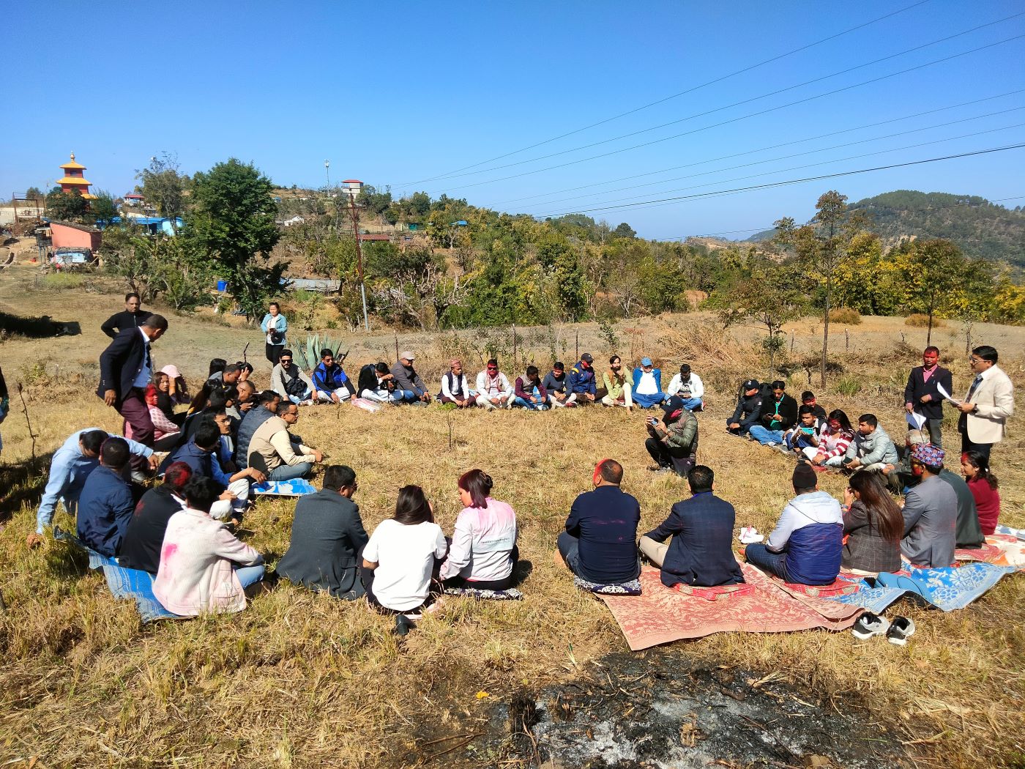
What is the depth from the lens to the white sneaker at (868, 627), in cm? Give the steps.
Edge pixels: (852, 626), (889, 626)
Physical size parallel to the image plane ≈ 26.0 cm
Apparent size = 889 - 852 = 37 px
Focal length ≈ 610 px
Depth = focal length * physical size / apparent size = 610 * 26.0 / 37 = 428.6 cm
